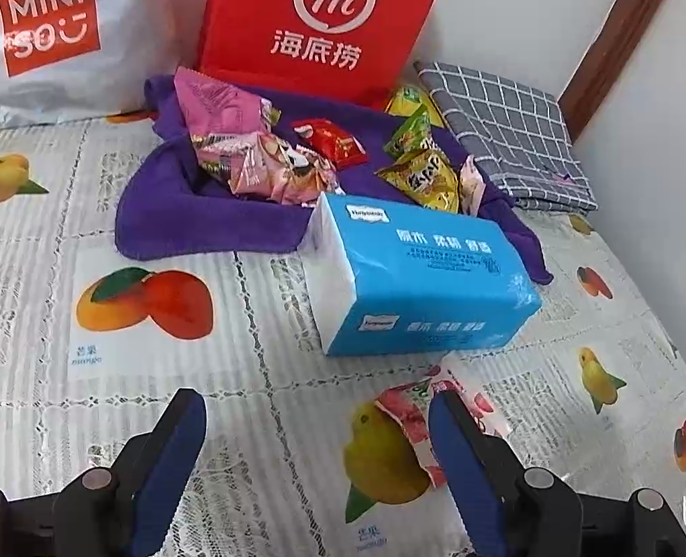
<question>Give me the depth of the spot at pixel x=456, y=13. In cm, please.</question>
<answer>Around 50.3 cm.</answer>
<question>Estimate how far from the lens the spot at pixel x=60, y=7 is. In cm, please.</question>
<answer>Around 22.4 cm.</answer>
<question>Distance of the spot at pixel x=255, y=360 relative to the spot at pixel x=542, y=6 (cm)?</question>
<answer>Around 69.9 cm.</answer>
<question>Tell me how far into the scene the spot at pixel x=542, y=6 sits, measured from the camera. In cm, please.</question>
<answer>Around 52.0 cm.</answer>
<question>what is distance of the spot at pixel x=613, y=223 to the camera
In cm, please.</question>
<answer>Around 67.5 cm.</answer>
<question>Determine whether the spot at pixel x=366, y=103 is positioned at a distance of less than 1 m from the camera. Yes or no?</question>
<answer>Yes.</answer>
